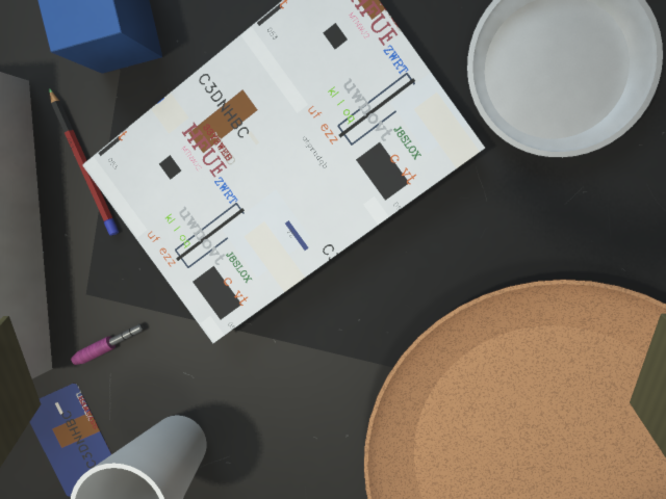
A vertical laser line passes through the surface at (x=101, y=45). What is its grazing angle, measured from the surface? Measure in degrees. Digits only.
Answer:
0
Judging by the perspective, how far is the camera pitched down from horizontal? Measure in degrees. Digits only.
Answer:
81
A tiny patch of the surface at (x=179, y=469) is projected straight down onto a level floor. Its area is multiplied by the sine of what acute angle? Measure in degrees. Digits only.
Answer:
6
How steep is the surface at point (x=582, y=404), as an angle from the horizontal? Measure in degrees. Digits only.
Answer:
0
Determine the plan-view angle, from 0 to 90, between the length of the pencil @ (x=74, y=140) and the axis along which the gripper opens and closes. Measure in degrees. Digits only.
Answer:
67
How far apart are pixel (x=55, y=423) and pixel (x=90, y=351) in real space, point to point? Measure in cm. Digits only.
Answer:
8
